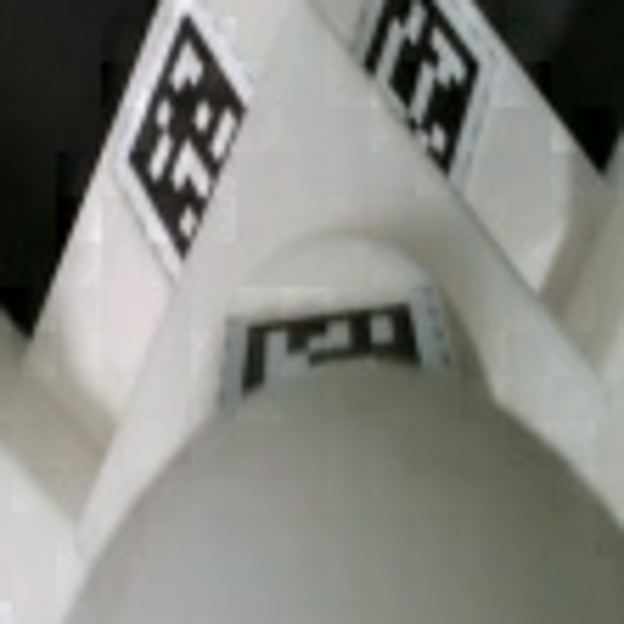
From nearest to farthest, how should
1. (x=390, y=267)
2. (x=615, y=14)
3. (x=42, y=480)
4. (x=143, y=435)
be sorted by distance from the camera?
(x=390, y=267)
(x=143, y=435)
(x=42, y=480)
(x=615, y=14)

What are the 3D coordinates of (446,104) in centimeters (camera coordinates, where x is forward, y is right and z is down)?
(16.8, 2.5, -2.2)

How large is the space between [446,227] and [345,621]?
0.06m

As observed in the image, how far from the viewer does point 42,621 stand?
0.534 ft

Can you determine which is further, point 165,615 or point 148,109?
point 148,109

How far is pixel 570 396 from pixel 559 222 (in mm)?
51

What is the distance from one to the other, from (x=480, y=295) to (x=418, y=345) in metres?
0.04

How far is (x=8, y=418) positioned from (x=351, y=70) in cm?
8.0

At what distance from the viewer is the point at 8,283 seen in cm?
18.4

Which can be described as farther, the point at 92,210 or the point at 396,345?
the point at 92,210

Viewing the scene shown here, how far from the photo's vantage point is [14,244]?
0.18 metres

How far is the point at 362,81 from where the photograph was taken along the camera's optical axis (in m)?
0.12

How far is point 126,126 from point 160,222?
0.044 ft

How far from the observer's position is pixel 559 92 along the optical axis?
187 millimetres

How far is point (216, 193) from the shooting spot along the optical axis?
12.2cm

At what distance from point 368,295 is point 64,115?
0.322 feet

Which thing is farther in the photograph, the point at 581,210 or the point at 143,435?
the point at 581,210

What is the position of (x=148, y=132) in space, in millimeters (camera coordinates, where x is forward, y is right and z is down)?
(170, -31, -20)

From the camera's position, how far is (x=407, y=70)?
16.5 centimetres

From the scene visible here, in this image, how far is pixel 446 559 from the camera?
0.244 feet

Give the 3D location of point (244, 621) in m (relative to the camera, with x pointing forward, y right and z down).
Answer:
(0.073, -0.006, 0.014)

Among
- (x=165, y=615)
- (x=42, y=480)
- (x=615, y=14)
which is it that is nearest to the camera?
(x=165, y=615)

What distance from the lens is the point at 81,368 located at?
6.97 inches
